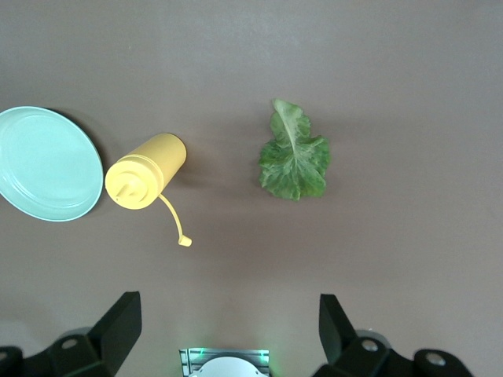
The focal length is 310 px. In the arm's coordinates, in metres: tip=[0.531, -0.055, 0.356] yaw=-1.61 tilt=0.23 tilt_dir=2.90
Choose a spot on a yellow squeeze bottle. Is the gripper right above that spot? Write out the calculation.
Yellow squeeze bottle: at (137, 180)
Where the gripper would land: (254, 152)
Gap right in the image ≈ -0.126 m
Gap up in the image ≈ 0.008 m (as if seen from straight overhead; perspective puts the point's pixel below the landing spot)
Image right, in the arm's axes = (cos(yaw), sin(yaw)) = (cos(-1.61), sin(-1.61)) = (-0.039, -0.999)
Image up, in the arm's axes = (-sin(yaw), cos(yaw)) = (0.999, -0.039)
Move = gap right * image right + gap up * image up = -0.126 * (-0.039, -0.999) + 0.008 * (0.999, -0.039) = (0.013, 0.126) m
New position = tip + move = (0.531, -0.055) + (0.013, 0.126) = (0.544, 0.071) m
Distance to move = sqrt(0.013^2 + 0.126^2) = 0.127 m
Lined up (within 0.02 m)? 0.127 >= 0.02, so no
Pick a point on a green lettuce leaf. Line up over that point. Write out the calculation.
Green lettuce leaf: at (294, 161)
Where the gripper would land: (254, 152)
Gap right in the image ≈ 0.064 m
Gap up in the image ≈ -0.010 m
Image right, in the arm's axes = (cos(yaw), sin(yaw)) = (cos(-1.61), sin(-1.61)) = (-0.039, -0.999)
Image up, in the arm's axes = (-sin(yaw), cos(yaw)) = (0.999, -0.039)
Move = gap right * image right + gap up * image up = 0.064 * (-0.039, -0.999) + (-0.010) * (0.999, -0.039) = (-0.012, -0.064) m
New position = tip + move = (0.531, -0.055) + (-0.012, -0.064) = (0.519, -0.119) m
Distance to move = sqrt((-0.012)^2 + (-0.064)^2) = 0.065 m
Lined up already (within 0.02 m)? 0.065 >= 0.02, so no
